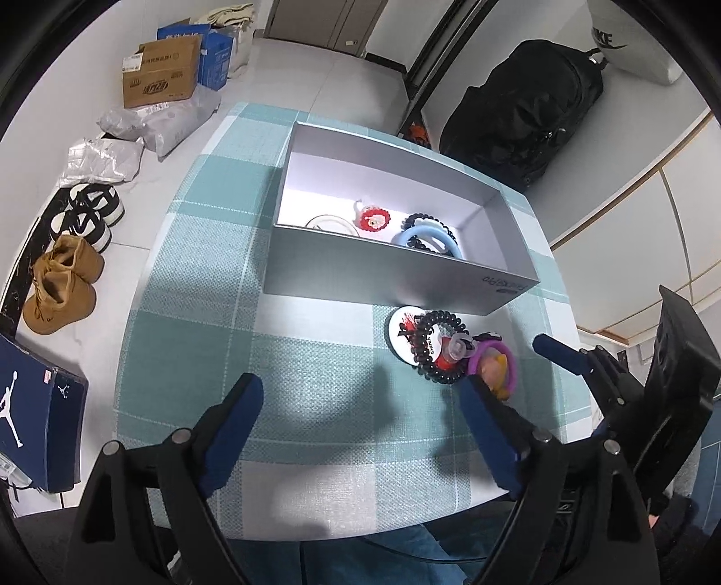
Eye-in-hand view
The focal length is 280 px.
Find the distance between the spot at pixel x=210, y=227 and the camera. around 6 inches
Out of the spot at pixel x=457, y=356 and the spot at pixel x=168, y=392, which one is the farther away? the spot at pixel x=457, y=356
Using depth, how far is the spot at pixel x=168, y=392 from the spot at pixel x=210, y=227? around 4 inches
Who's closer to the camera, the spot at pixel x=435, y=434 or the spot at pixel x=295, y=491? the spot at pixel x=295, y=491
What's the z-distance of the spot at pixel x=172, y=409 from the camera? around 4 inches
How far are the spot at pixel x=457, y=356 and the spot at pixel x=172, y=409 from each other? around 7 inches
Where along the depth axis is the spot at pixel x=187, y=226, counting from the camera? around 6 inches
